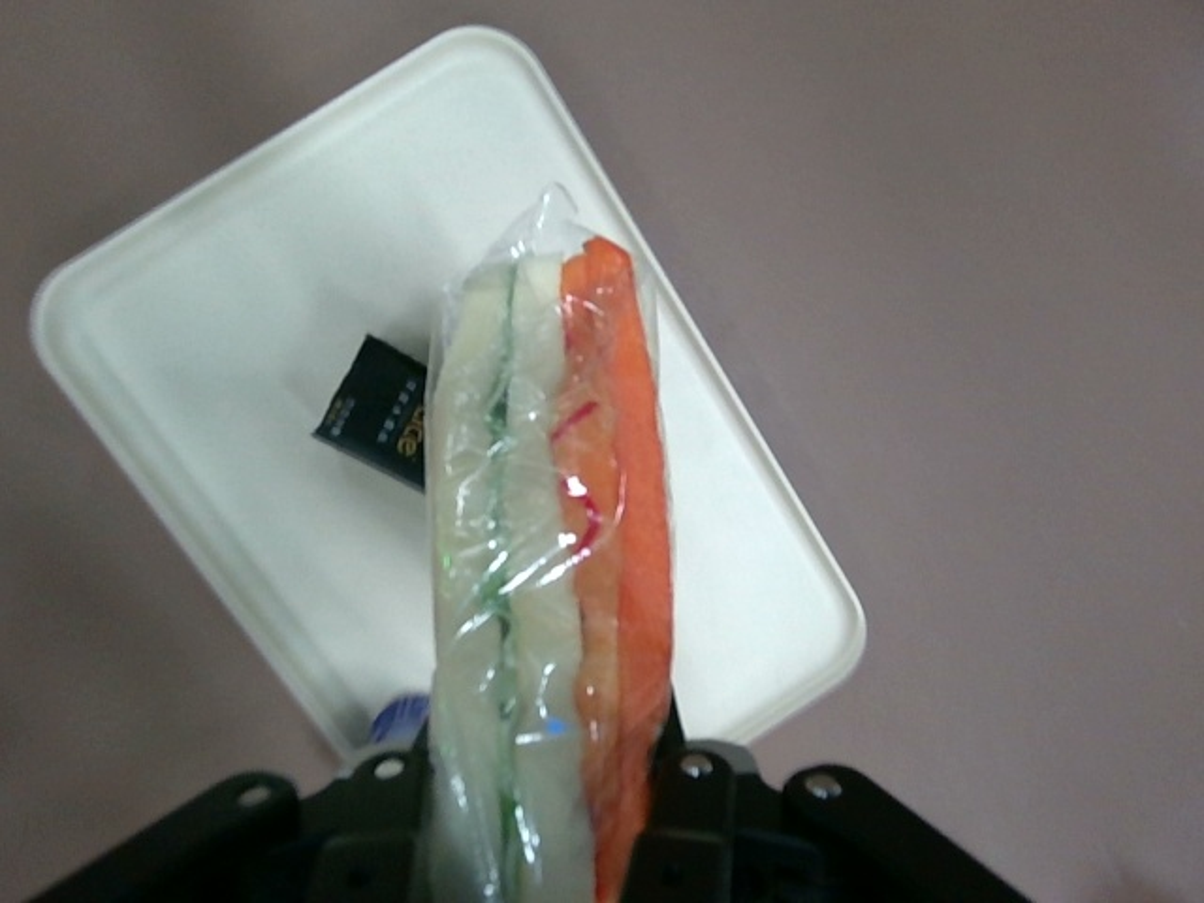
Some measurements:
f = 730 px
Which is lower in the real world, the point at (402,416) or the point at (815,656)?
point at (815,656)
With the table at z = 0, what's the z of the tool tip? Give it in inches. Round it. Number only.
9
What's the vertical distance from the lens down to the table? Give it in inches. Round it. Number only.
15
